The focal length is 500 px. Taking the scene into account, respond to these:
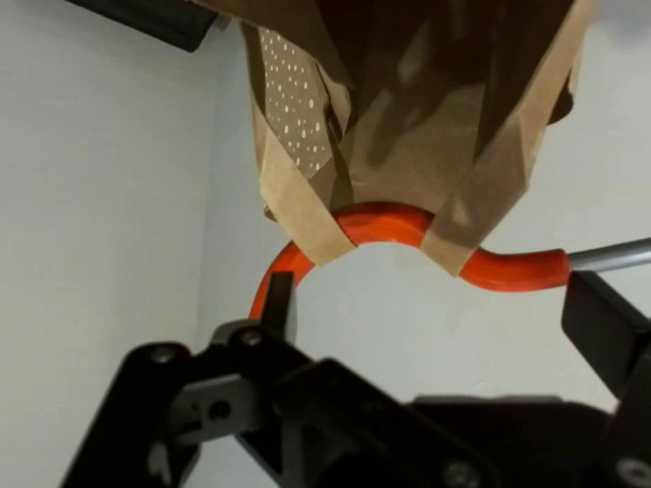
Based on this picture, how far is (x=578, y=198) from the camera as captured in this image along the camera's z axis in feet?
1.44

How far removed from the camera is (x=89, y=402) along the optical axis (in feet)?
3.52

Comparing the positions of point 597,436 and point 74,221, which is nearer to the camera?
point 597,436

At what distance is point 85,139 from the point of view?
4.007ft

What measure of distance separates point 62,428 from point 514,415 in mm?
1162

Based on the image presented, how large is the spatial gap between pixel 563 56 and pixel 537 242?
34.4 cm

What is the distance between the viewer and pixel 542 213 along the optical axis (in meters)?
0.47

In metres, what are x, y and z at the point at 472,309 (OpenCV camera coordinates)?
(0.159, 0.071, 0.535)

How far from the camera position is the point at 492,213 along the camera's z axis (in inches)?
6.79

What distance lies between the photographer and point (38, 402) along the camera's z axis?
3.390 ft

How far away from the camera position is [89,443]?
0.277 ft

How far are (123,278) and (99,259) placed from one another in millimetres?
69

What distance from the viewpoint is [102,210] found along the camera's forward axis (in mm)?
1198

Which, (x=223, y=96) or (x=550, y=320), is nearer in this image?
(x=550, y=320)

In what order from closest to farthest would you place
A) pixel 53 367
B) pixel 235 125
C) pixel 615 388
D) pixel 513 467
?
pixel 513 467
pixel 615 388
pixel 53 367
pixel 235 125

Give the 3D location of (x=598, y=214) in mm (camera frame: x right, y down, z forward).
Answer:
(234, -25, 419)

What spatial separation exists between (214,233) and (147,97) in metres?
0.42
